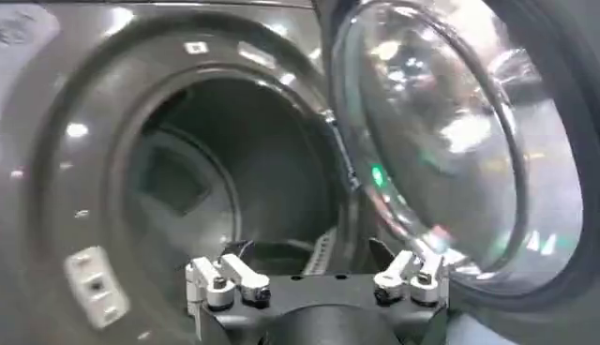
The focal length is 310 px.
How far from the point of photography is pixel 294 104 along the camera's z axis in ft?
1.73

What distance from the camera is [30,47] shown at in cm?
31.8

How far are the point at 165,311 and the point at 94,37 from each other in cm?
31.8

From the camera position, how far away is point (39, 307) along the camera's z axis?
282 mm

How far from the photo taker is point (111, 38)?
1.161 ft

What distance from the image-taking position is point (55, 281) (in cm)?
28.9

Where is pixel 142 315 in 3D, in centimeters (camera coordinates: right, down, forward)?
(-16.4, 14.4, 31.8)

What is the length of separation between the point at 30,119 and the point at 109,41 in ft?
0.39

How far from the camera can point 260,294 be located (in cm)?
13.4

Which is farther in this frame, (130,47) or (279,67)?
(279,67)

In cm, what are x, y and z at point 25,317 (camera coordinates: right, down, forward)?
(-24.8, 12.7, 27.8)

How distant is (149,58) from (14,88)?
13.8cm

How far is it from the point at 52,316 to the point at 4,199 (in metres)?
0.12

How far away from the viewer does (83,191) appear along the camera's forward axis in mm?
314

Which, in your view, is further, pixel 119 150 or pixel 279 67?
pixel 279 67

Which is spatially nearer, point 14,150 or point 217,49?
point 14,150

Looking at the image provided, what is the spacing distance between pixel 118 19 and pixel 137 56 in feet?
0.15

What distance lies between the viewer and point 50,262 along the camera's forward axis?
0.29 metres

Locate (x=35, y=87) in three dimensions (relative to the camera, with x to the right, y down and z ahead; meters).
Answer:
(-0.270, -0.090, 0.312)

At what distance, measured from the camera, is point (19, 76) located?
0.31 metres

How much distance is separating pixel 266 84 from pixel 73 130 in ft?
0.90
